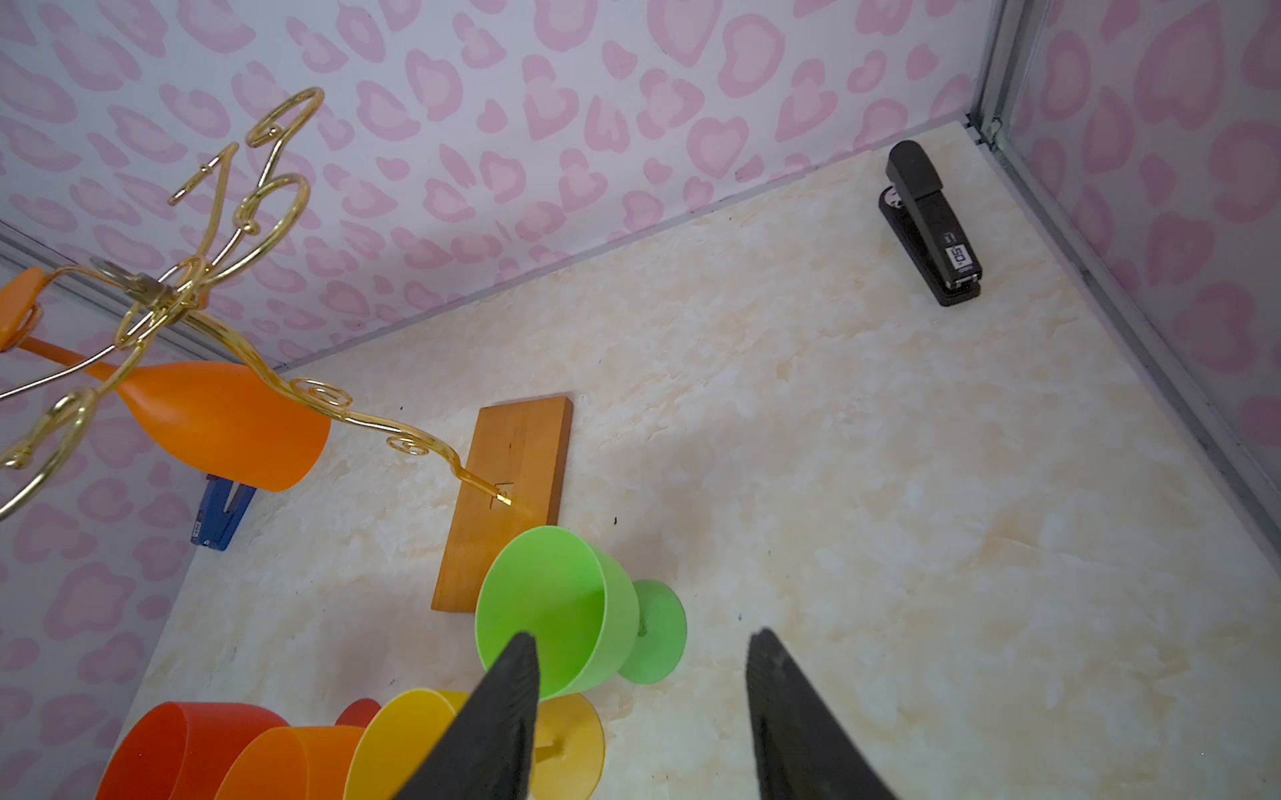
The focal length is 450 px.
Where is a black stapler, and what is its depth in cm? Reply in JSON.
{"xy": [914, 207], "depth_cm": 41.3}
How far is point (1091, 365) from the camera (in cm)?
34.5
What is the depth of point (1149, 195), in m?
0.366
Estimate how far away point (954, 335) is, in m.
0.393
